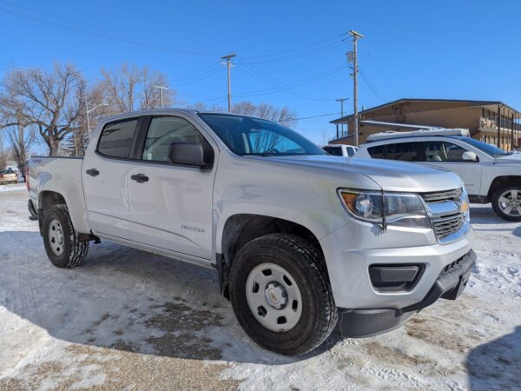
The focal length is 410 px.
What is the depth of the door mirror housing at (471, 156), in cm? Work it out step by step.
Edges: (461, 155), (478, 157)
Actual span: about 34.5 cm
Span in the image = sqrt((478 - 461)^2 + (157 - 155)^2) = 17 px
Distance = focal length * actual span / span in the image = 410 * 34.5 / 17 = 832.1 cm
